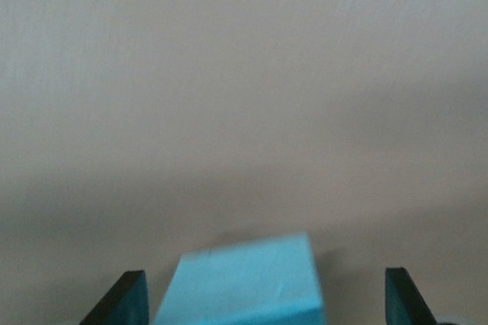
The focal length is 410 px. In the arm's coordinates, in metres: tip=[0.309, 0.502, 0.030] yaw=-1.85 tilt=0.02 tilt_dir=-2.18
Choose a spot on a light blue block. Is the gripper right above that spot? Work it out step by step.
Light blue block: at (240, 303)
Going straight down, the gripper lands at: (268, 274)
Offset right in the image ≈ -0.009 m
Offset up in the image ≈ 0.003 m
Image right, in the arm's axes = (cos(yaw), sin(yaw)) = (cos(-1.85), sin(-1.85)) = (-0.276, -0.961)
Image up, in the arm's axes = (-sin(yaw), cos(yaw)) = (0.961, -0.276)
Move = offset right · image right + offset up · image up = -0.009 · (-0.276, -0.961) + 0.003 · (0.961, -0.276) = (0.005, 0.008) m
Goal = tip + move = (0.309, 0.502) + (0.005, 0.008) = (0.314, 0.510) m
Distance to move = √(0.005² + 0.008²) = 0.009 m
Lined up (within 0.02 m)? 0.009 < 0.02, so yes
